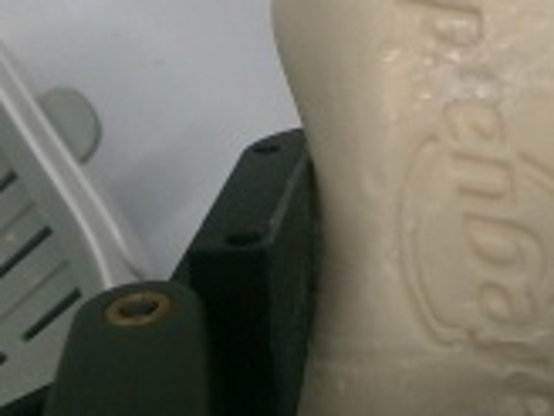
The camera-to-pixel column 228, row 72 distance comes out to 22 centimetres.
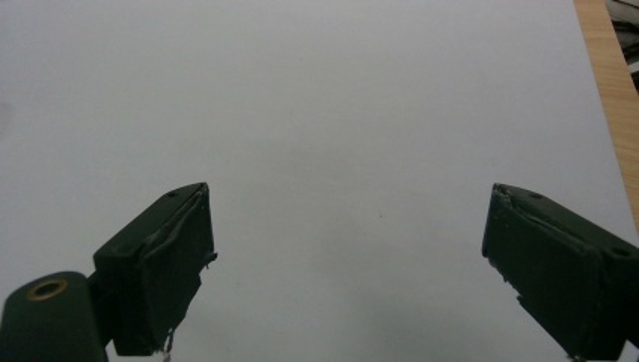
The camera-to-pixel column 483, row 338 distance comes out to 14 centimetres.
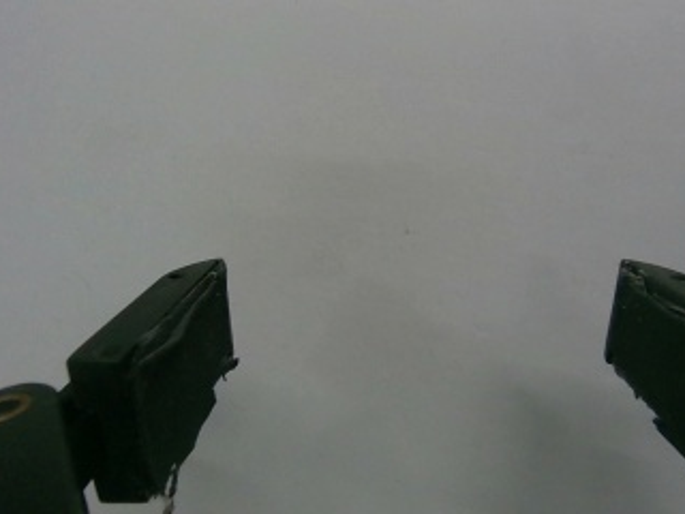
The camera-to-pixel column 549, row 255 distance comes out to 15 centimetres.
